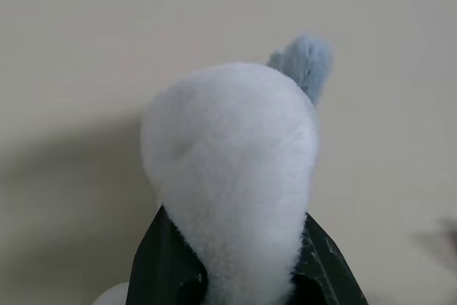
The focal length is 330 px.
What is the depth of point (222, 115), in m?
0.065
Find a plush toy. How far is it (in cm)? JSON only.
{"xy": [228, 135], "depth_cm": 6.3}
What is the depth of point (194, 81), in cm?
7.6
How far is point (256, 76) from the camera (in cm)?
7.1
